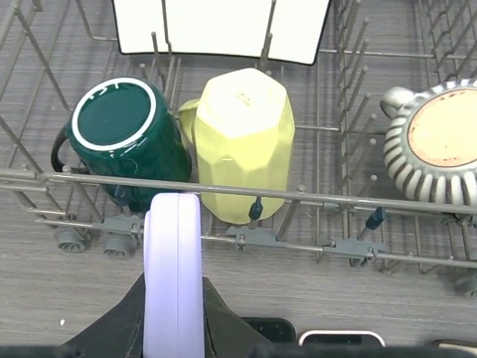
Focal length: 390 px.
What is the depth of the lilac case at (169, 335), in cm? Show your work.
Physical span ≈ 1.4 cm
Edge pixels: (143, 335), (204, 335)
Span in the image = 204 − 143 = 61 px
Distance = focal length × physical span ÷ span in the image = 390 × 1.4 ÷ 61 = 9.0 cm
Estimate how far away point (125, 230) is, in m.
0.31
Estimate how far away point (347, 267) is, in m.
0.37
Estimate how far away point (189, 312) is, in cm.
9.2
